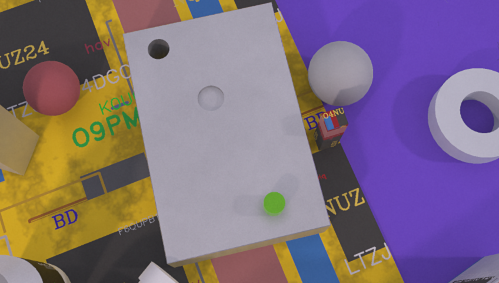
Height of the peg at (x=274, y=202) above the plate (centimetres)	1.2
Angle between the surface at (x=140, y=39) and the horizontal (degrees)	0
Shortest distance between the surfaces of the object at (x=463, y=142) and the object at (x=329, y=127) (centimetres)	7.2
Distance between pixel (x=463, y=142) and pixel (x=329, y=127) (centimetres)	10.9
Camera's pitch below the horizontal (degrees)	75
